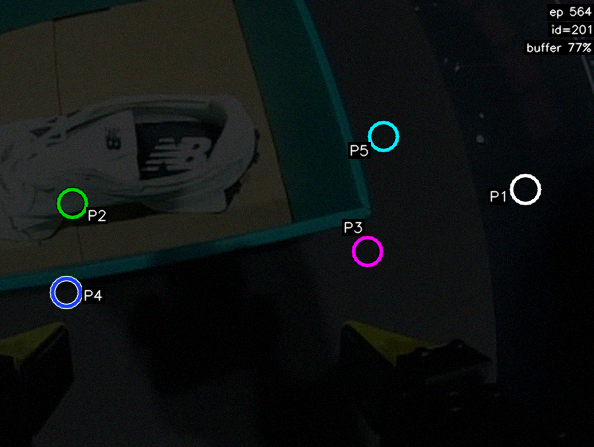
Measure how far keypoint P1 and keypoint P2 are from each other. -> 0.619 metres
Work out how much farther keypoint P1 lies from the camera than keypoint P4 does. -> 0.232 metres
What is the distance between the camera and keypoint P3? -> 0.415 metres
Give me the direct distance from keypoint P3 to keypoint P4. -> 0.314 metres
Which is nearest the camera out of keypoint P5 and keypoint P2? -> Keypoint P2
